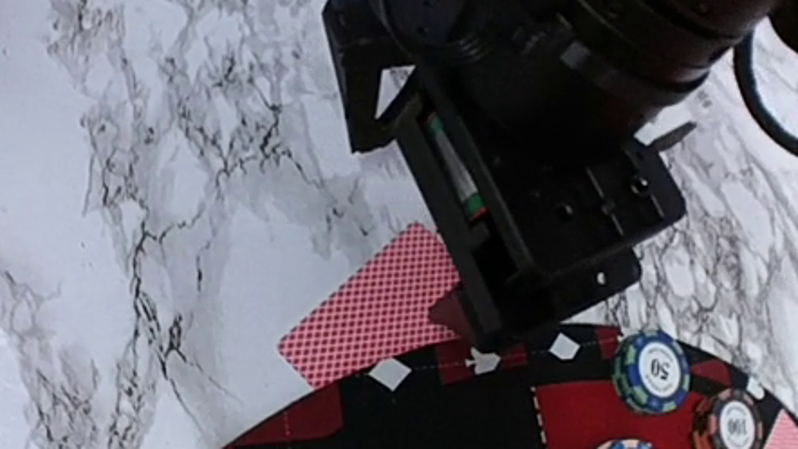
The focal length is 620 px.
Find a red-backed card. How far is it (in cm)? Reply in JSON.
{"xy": [374, 320], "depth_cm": 24.7}
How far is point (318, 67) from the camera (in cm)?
30.6
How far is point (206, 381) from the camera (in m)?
0.216
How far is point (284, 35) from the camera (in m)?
0.311
